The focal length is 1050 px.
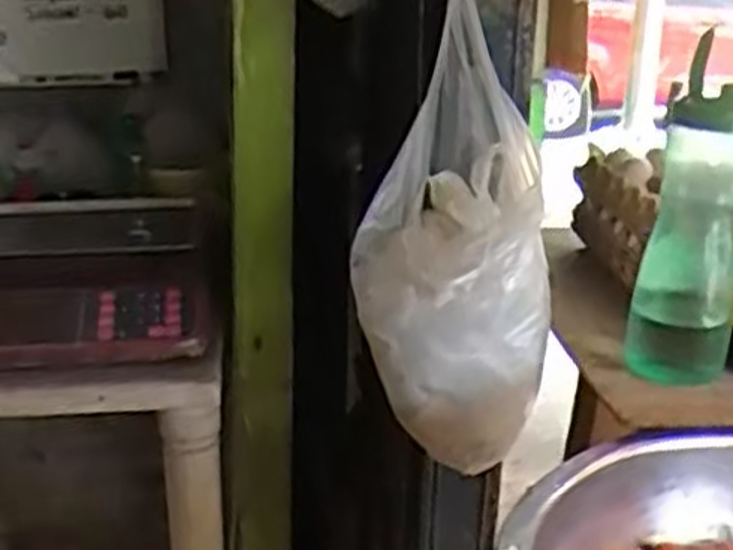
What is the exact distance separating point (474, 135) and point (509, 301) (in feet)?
0.687

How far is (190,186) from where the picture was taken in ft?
4.356

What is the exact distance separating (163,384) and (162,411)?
0.030 meters

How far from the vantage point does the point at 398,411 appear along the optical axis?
967 millimetres

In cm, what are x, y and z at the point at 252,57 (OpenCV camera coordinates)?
(-12.6, -24.0, 117.6)

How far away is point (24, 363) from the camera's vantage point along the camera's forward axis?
1.047 meters

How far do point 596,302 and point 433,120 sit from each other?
31.2 cm

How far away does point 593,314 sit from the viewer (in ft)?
3.806

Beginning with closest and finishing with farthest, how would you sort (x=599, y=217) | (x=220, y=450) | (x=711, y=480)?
(x=711, y=480), (x=599, y=217), (x=220, y=450)

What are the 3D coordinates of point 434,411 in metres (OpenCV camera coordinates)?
(0.063, 0.127, 0.974)

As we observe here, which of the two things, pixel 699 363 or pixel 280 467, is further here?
pixel 280 467

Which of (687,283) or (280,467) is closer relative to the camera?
(687,283)

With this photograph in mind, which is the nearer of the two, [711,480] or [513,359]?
[711,480]

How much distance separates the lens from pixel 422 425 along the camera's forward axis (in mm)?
991

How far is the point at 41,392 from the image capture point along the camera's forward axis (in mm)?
1077

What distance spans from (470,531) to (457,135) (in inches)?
18.66

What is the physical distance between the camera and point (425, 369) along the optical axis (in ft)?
3.053

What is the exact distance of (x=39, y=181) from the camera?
138.9 centimetres

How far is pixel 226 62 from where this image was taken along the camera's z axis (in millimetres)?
1146

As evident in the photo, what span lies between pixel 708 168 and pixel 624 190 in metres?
0.229

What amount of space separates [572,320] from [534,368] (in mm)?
228

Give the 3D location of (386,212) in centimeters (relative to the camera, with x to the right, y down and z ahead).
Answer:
(1.8, -5.6, 95.7)

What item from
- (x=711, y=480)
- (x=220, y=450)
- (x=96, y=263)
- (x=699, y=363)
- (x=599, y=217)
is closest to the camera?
(x=711, y=480)
